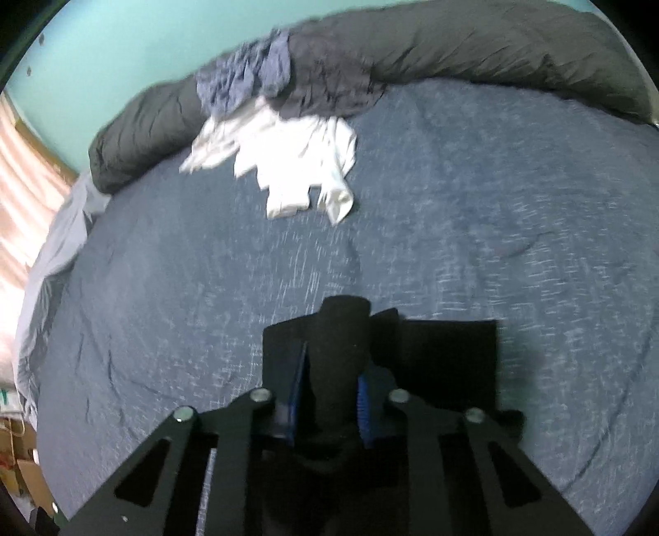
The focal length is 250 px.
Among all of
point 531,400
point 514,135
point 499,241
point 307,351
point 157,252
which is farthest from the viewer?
point 157,252

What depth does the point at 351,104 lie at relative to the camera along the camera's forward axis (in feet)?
1.191

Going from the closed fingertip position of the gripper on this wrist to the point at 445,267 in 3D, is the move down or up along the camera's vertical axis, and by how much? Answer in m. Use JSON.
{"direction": "up", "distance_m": 0.049}

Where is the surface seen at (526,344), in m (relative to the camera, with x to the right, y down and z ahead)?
(0.150, 0.047, 0.145)

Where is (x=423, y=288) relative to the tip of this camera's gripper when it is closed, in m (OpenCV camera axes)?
(0.076, -0.032, 0.066)

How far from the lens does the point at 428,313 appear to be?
0.184 meters

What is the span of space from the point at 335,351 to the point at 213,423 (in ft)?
0.177

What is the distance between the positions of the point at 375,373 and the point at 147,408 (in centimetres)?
28.2

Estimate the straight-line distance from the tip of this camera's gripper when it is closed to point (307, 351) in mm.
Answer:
30

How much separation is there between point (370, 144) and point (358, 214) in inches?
5.23

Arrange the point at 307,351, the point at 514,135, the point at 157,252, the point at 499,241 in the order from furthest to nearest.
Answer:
the point at 157,252, the point at 514,135, the point at 499,241, the point at 307,351

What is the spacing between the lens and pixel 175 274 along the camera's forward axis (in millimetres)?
297

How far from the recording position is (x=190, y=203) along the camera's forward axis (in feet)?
1.241

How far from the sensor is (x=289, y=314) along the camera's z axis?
220 mm

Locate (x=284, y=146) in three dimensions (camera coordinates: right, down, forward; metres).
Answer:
(-0.066, -0.203, 0.335)

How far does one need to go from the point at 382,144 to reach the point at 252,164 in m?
0.197

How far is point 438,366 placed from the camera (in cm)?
13.1

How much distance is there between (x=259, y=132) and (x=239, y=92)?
0.106 metres

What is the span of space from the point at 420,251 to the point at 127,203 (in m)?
0.790

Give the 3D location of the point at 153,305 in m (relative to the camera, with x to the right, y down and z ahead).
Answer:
(-0.242, 0.032, 0.287)

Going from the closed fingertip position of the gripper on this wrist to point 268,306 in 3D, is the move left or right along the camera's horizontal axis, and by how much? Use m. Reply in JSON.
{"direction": "left", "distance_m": 0.057}

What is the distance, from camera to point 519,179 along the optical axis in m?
0.210

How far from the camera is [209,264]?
282 mm

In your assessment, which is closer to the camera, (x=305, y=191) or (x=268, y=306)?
(x=268, y=306)

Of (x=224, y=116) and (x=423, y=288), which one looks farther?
(x=224, y=116)

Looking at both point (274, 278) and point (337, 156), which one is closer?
point (274, 278)

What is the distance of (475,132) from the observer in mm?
264
